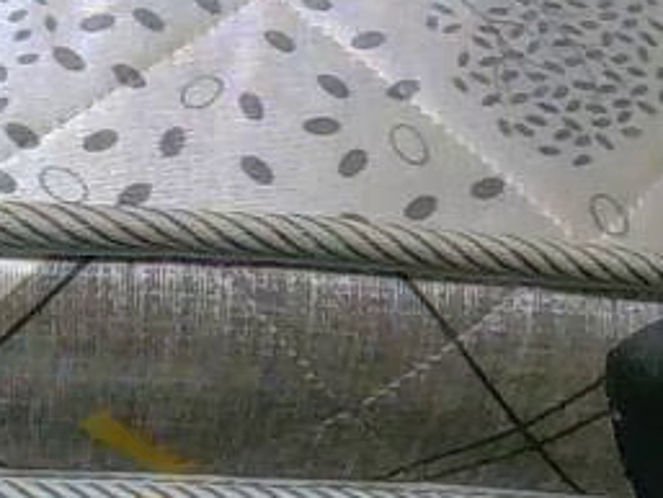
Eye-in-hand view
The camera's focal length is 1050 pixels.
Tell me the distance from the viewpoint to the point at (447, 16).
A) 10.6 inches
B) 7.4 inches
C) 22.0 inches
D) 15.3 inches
A) 10.6 inches
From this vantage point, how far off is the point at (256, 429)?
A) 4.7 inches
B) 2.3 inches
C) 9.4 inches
C) 9.4 inches
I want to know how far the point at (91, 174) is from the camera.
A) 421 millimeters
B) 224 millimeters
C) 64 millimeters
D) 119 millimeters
B) 224 millimeters
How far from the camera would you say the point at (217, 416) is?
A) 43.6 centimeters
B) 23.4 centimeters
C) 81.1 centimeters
B) 23.4 centimeters
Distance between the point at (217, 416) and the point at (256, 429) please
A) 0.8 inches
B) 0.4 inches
B) 0.4 inches
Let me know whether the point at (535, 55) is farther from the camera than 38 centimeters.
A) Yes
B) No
B) No
